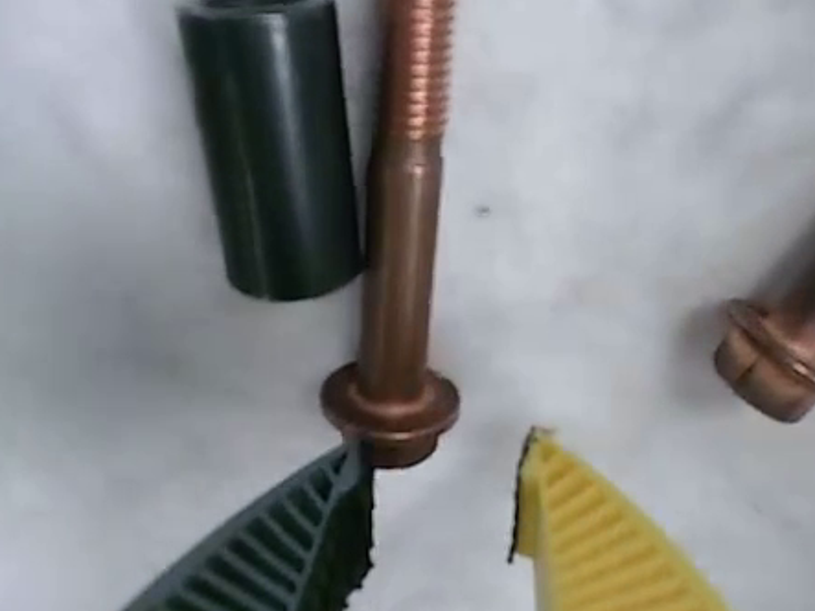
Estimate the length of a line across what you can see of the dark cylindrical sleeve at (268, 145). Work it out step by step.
True size ~ 1.7 cm
Endpoints: (205, 152), (346, 137)
Apparent size = sqrt((346 - 205)**2 + (152 - 137)**2) = 142 px
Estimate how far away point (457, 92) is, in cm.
10.6
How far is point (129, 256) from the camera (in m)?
0.118
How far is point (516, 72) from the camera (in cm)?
10.5
